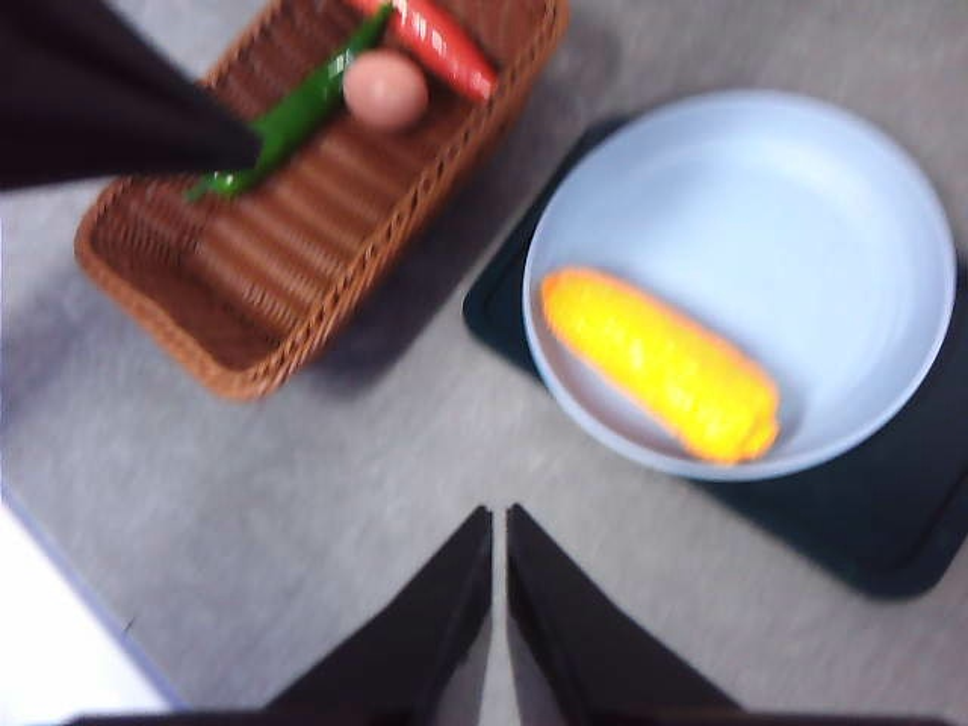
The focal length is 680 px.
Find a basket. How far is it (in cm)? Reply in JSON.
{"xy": [244, 286], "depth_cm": 44.4}
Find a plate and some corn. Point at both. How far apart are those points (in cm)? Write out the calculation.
Plate: pixel (761, 210), depth ~ 37.0 cm
Corn: pixel (714, 400), depth ~ 30.0 cm
Gap in the image plane ~ 10.9 cm
Depth gap = 37.0 - 30.0 = 7.0 cm
Total distance = sqrt(gap in the image plane**2 + depth gap**2) = sqrt(10.9**2 + 7.0**2) = 13.0 cm
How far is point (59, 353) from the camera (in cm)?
47.8
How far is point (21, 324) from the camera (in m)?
0.50
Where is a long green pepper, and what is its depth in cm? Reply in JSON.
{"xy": [304, 109], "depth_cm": 44.1}
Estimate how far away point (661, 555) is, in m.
0.33
